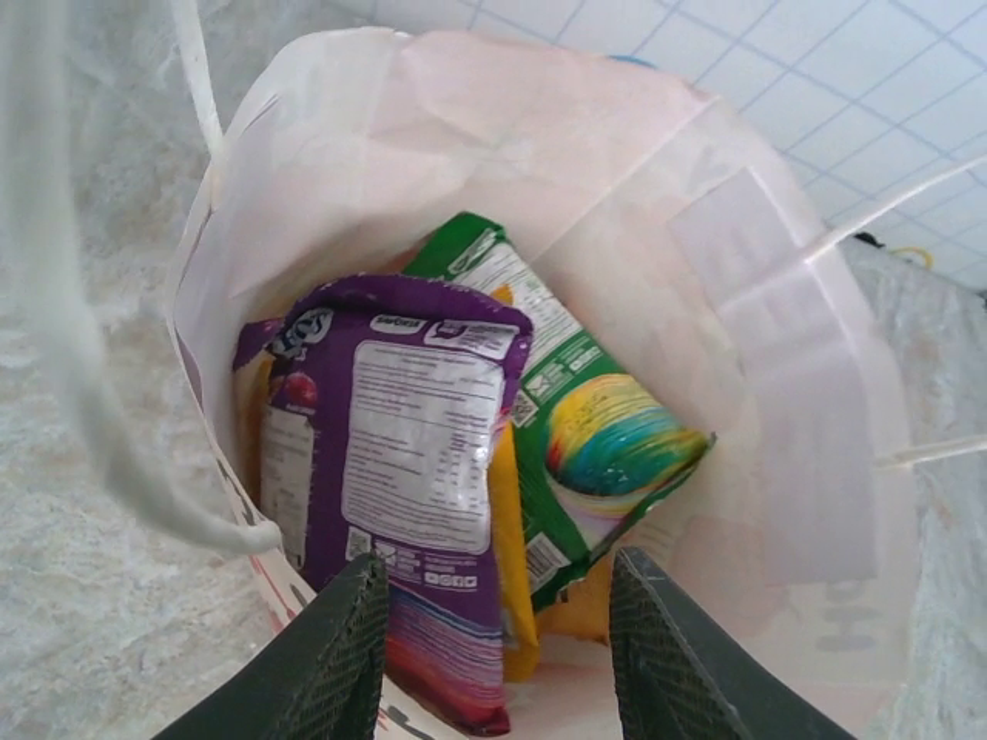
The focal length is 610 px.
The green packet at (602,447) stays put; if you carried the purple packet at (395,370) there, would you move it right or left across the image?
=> Right.
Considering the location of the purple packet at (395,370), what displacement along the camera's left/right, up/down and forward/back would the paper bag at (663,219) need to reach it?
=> 100 mm to the left / 60 mm down / 43 mm back.
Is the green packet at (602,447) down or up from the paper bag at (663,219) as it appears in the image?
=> Down.
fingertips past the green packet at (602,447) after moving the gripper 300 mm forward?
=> Yes.
